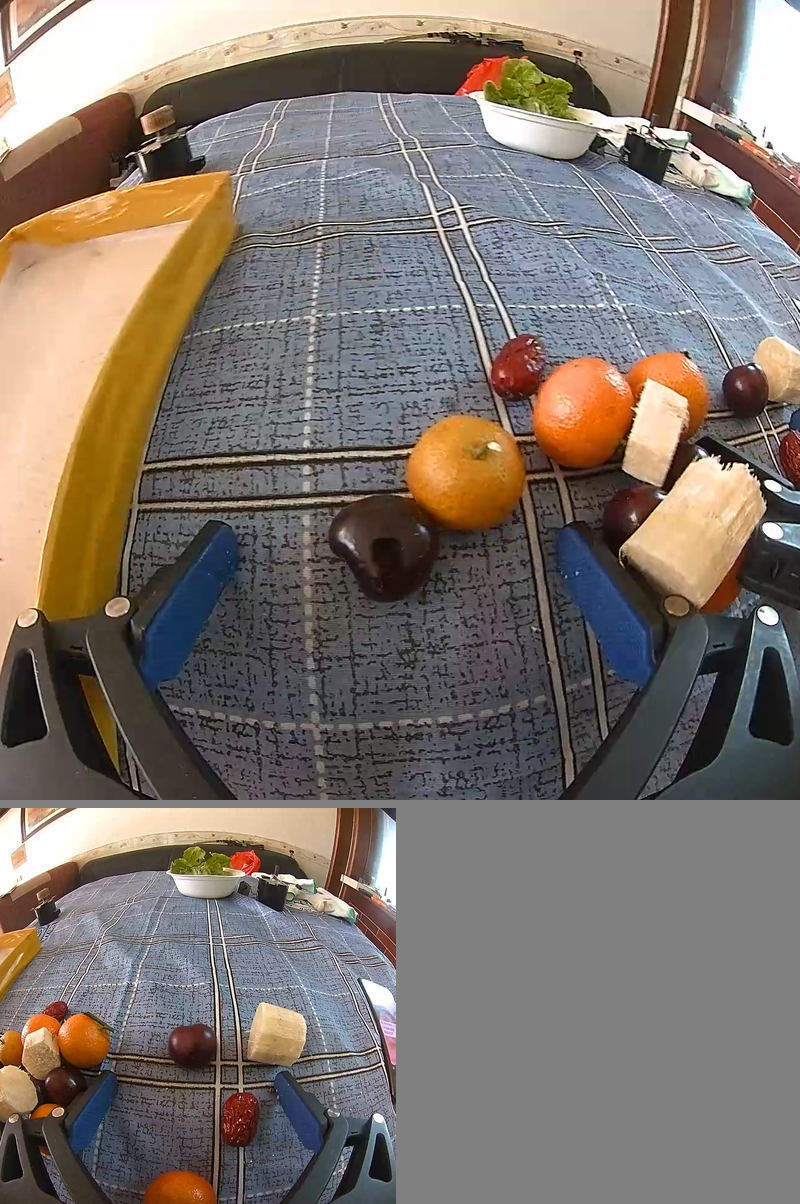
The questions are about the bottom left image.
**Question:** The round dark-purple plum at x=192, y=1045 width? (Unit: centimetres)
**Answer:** 2.9 centimetres

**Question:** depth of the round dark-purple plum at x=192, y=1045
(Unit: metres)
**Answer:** 0.105 metres

